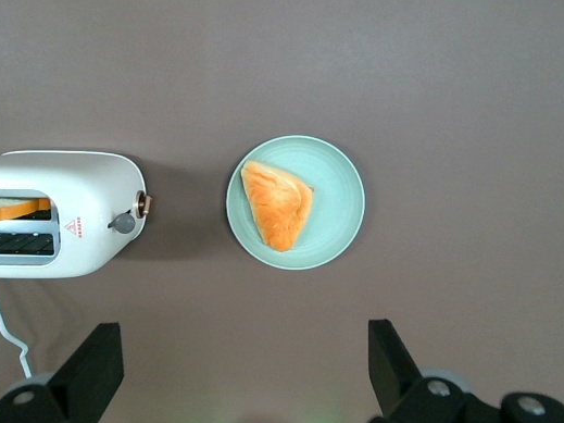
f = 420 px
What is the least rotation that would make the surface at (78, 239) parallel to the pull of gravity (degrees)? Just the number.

88

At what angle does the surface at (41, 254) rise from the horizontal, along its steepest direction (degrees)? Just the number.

34

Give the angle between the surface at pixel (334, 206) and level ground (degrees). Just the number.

4

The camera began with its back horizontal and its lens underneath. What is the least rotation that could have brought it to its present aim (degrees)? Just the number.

14

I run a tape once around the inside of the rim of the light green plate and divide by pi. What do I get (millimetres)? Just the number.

177

